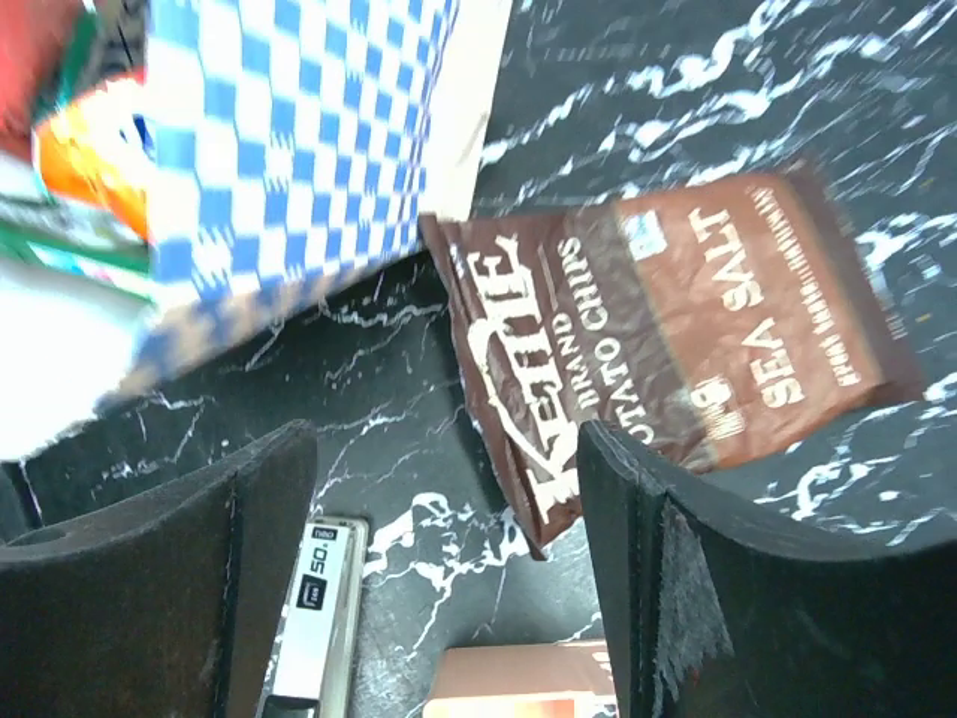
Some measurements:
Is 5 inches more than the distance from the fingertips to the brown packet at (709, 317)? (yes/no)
No.
